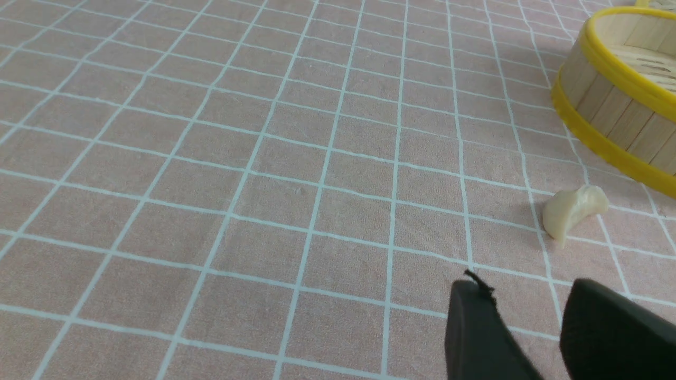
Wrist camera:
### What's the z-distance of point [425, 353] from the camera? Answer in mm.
Somewhere near 236 millimetres.

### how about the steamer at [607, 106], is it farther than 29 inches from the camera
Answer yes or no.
No.

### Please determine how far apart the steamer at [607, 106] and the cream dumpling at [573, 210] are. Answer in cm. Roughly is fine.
12 centimetres

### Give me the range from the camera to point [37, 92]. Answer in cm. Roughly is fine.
33 centimetres.

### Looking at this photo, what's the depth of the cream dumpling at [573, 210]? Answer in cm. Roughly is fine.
It's 32 centimetres away.

